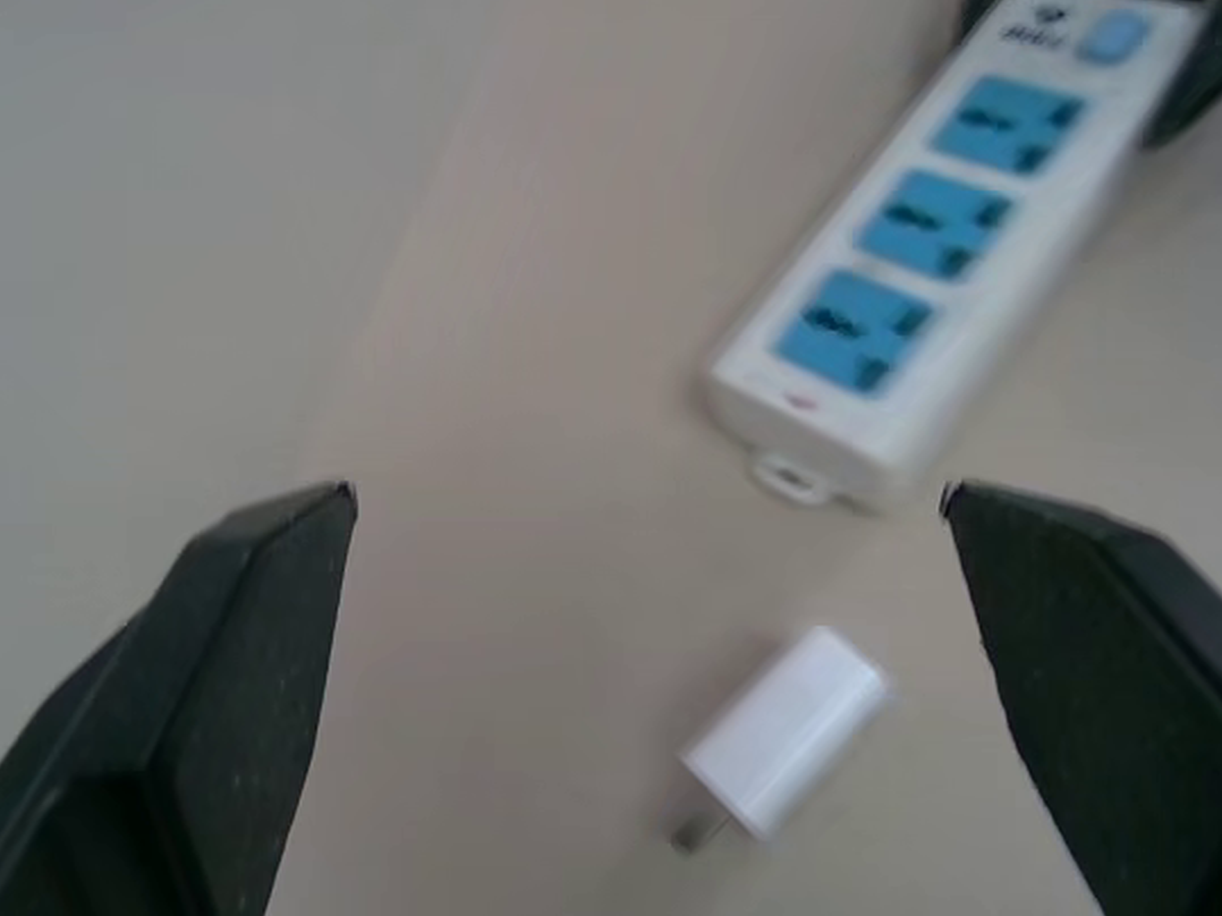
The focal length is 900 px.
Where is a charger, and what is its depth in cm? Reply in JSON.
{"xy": [783, 735], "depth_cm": 19.3}
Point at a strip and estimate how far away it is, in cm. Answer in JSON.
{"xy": [935, 218], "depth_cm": 25.3}
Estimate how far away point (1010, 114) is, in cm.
25.9
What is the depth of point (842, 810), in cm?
21.1
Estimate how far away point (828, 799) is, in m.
0.214
